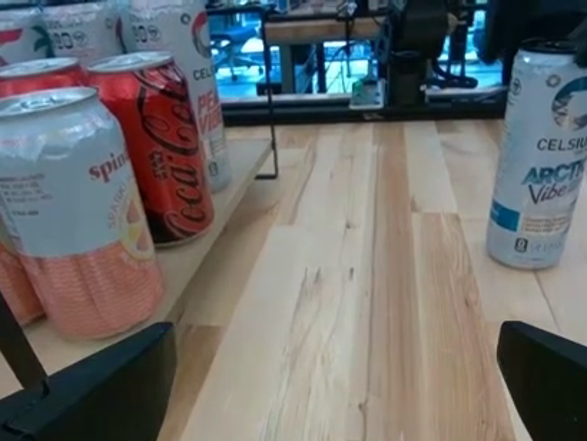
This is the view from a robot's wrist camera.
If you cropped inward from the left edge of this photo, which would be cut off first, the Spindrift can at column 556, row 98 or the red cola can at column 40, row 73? The red cola can
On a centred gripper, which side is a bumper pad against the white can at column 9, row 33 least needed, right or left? Right
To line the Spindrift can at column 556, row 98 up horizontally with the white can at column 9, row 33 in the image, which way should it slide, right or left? Left
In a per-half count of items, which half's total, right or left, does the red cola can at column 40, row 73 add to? Left
